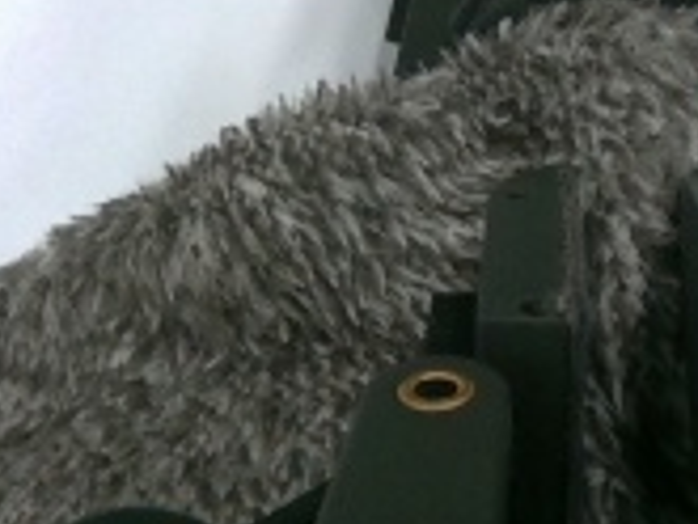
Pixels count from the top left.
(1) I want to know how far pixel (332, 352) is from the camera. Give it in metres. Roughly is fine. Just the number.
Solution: 0.10
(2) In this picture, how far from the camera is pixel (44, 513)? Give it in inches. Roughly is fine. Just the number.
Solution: 4
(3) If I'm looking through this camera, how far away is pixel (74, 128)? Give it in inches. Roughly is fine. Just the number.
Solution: 7
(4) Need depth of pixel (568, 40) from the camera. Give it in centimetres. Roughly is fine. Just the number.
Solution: 10
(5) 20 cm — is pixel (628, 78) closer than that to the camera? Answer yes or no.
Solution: Yes.
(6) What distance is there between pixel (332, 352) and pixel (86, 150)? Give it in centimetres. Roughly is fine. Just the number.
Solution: 10
